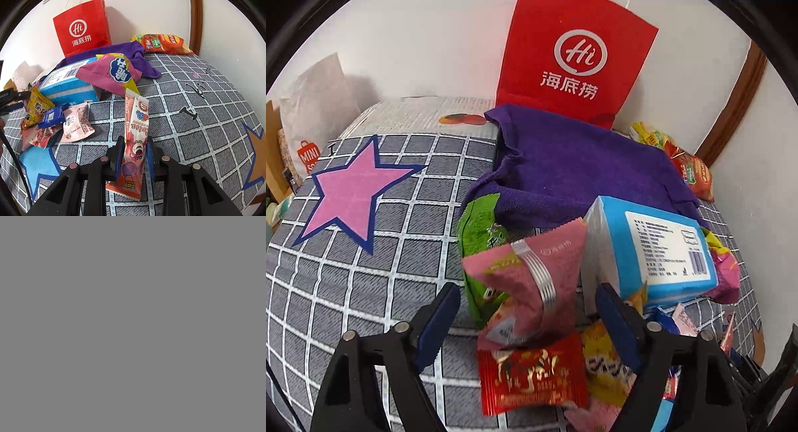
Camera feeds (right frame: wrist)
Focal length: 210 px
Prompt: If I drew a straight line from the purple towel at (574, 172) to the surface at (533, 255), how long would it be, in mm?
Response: 184 mm

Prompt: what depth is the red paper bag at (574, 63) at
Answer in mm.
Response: 234 mm

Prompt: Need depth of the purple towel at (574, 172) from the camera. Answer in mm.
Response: 263 mm

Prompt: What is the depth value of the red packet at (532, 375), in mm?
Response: 104 mm

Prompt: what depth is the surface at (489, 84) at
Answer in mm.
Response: 349 mm

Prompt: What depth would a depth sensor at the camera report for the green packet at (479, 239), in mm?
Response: 124 mm

